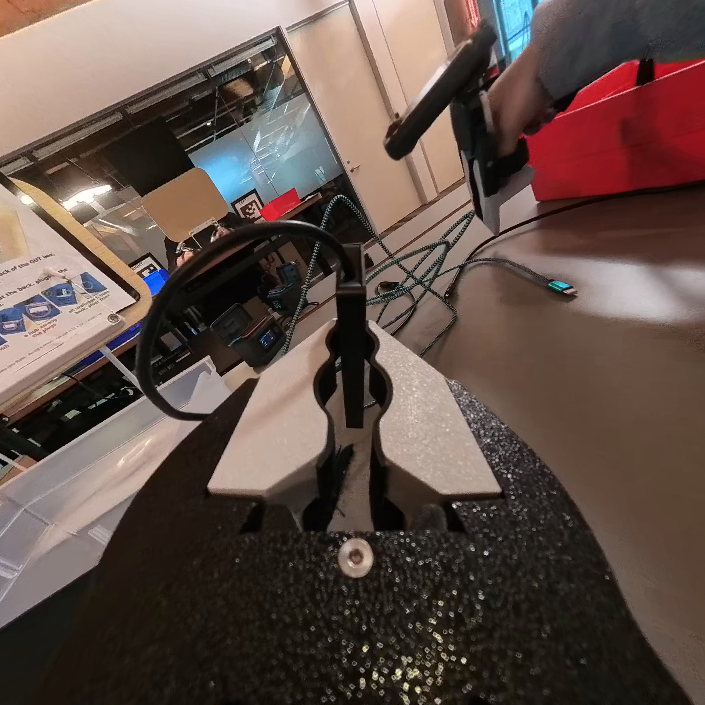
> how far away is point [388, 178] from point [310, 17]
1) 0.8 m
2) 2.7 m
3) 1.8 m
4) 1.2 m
3
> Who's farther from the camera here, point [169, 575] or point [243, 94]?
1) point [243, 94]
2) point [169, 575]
1
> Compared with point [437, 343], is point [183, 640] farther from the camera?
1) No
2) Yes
1
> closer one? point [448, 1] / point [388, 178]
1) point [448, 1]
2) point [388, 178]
1
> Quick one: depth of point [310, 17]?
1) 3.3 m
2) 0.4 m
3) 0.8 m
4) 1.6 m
1
